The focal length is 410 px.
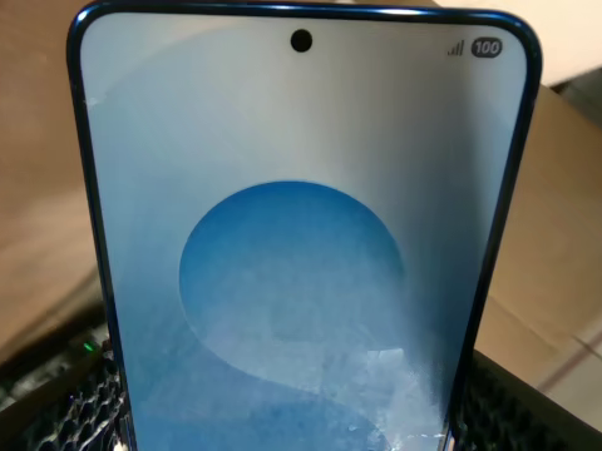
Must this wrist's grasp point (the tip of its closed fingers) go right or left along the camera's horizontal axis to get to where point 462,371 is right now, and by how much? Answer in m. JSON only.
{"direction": "right", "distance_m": 0.037}

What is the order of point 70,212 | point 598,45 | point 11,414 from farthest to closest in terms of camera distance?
1. point 598,45
2. point 70,212
3. point 11,414

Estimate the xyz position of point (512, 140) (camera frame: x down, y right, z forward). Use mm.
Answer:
(-15, 36, 71)

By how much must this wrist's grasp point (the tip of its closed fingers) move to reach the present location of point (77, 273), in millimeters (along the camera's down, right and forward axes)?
(17, -231, 323)

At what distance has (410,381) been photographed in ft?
0.289

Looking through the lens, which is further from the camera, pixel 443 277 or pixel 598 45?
pixel 598 45

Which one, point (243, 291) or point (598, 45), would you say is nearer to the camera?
point (243, 291)

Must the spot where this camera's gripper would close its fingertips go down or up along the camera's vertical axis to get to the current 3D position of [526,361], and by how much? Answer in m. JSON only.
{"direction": "down", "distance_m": 0.276}

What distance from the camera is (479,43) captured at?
0.065m

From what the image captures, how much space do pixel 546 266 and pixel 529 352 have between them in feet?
0.663

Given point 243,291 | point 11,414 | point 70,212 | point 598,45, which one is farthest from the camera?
point 598,45

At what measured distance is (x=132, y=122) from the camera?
7.0cm

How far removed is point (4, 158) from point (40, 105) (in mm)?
36

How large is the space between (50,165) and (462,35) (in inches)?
10.44

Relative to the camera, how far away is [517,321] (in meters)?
0.926

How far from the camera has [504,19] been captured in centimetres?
6.4

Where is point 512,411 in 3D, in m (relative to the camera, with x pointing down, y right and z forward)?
(0.032, 0.036, 0.070)

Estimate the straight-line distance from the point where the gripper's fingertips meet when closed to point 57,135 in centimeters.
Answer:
22.2

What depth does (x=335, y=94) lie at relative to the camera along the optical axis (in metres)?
0.069

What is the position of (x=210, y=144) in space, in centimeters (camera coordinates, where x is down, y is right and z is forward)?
(-1.4, -1.6, 7.2)

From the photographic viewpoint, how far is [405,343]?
8.6cm

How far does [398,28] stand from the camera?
6.5 centimetres

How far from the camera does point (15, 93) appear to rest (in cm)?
19.1

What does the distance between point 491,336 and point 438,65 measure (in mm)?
1007

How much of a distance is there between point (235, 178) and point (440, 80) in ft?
0.127

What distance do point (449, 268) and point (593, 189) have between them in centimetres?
98.1
